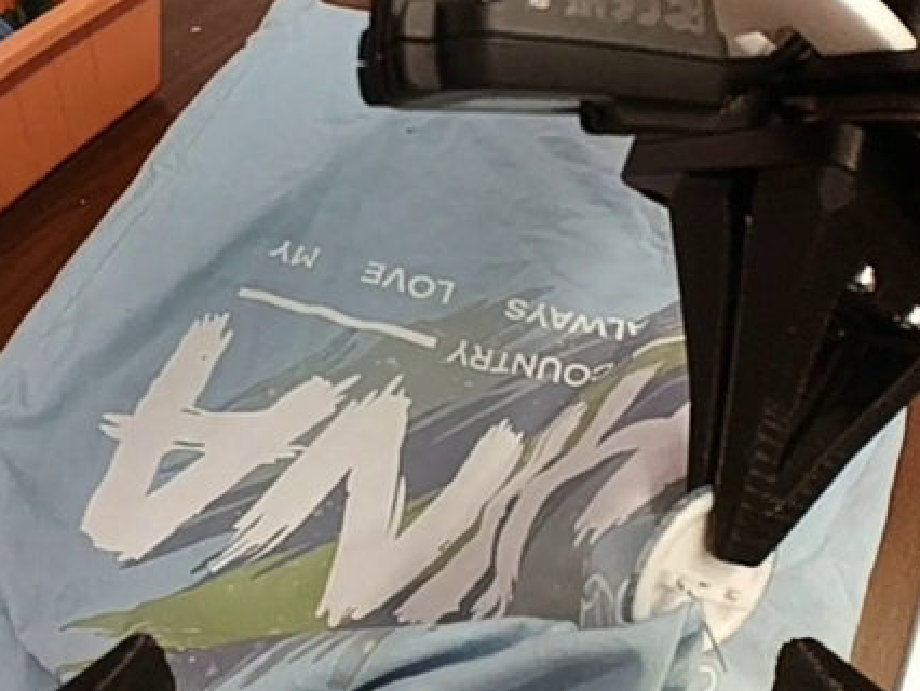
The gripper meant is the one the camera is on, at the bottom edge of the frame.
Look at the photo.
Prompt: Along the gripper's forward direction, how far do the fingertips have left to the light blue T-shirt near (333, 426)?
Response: Around 0.183m to go.

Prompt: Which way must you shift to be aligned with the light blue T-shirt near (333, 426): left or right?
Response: left

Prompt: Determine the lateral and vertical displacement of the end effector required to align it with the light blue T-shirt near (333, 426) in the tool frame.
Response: It's 0.057m to the left and 0.075m down in the gripper's frame.

